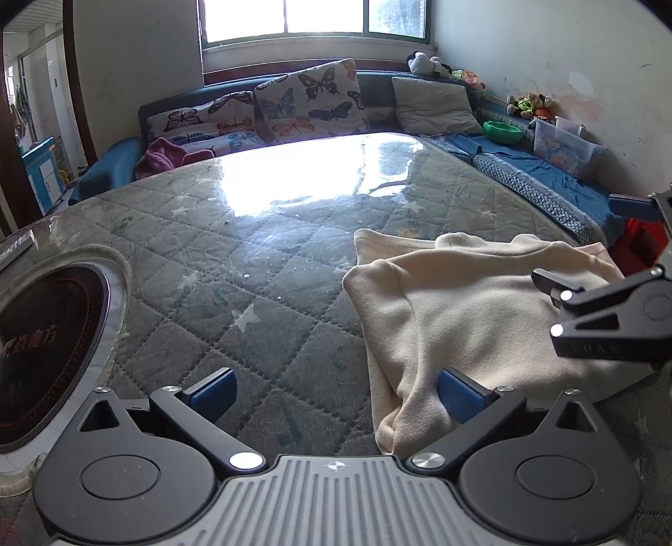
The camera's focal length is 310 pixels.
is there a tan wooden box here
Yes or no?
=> no
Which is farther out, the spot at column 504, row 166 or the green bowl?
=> green bowl
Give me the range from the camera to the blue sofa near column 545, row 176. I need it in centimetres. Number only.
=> 124.1
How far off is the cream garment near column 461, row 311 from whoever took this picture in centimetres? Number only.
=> 17.6
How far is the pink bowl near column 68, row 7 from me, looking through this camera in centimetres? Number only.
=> can't see any pink bowl
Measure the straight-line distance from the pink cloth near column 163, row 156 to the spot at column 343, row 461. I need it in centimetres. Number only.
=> 146.9
